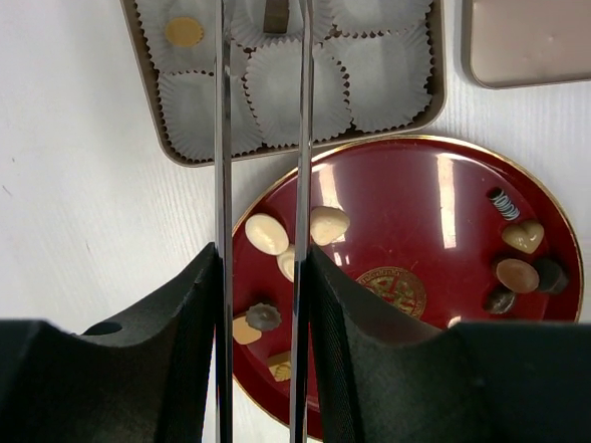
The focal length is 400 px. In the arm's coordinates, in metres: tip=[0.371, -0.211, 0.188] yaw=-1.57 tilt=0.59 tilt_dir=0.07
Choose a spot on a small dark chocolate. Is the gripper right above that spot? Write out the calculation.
Small dark chocolate: pixel (277, 1)
Going straight down, the gripper lands at: (273, 165)
Error right in the picture ≈ 0.003 m
Error up in the picture ≈ 0.114 m
Picture right, in the arm's axes = (cos(yaw), sin(yaw)) = (cos(-1.57), sin(-1.57)) = (0.001, -1.000)
Picture up, in the arm's axes = (-sin(yaw), cos(yaw)) = (1.000, 0.001)
Move = error right * picture right + error up * picture up = 0.003 * (0.001, -1.000) + 0.114 * (1.000, 0.001) = (0.114, -0.003) m
Target = tip + move = (0.371, -0.211) + (0.114, -0.003) = (0.485, -0.214) m
Distance to move = sqrt(0.114^2 + (-0.003)^2) = 0.114 m
Lined up (within 0.02 m)? 0.114 >= 0.02, so no
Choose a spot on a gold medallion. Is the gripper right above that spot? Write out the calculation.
Gold medallion: pixel (397, 286)
Going straight down, the gripper lands at: (273, 165)
Error right in the picture ≈ 0.109 m
Error up in the picture ≈ -0.106 m
Picture right, in the arm's axes = (cos(yaw), sin(yaw)) = (cos(-1.57), sin(-1.57)) = (0.001, -1.000)
Picture up, in the arm's axes = (-sin(yaw), cos(yaw)) = (1.000, 0.001)
Move = error right * picture right + error up * picture up = 0.109 * (0.001, -1.000) + (-0.106) * (1.000, 0.001) = (-0.106, -0.109) m
Target = tip + move = (0.371, -0.211) + (-0.106, -0.109) = (0.265, -0.320) m
Distance to move = sqrt((-0.106)^2 + (-0.109)^2) = 0.152 m
Lined up (within 0.02 m)? 0.152 >= 0.02, so no
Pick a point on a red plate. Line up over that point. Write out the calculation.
Red plate: pixel (426, 227)
Going straight down, the gripper lands at: (273, 165)
Error right in the picture ≈ 0.126 m
Error up in the picture ≈ -0.050 m
Picture right, in the arm's axes = (cos(yaw), sin(yaw)) = (cos(-1.57), sin(-1.57)) = (0.001, -1.000)
Picture up, in the arm's axes = (-sin(yaw), cos(yaw)) = (1.000, 0.001)
Move = error right * picture right + error up * picture up = 0.126 * (0.001, -1.000) + (-0.050) * (1.000, 0.001) = (-0.050, -0.126) m
Target = tip + move = (0.371, -0.211) + (-0.050, -0.126) = (0.321, -0.337) m
Distance to move = sqrt((-0.050)^2 + (-0.126)^2) = 0.136 m
Lined up before the move (within 0.02 m)? 0.136 >= 0.02, so no
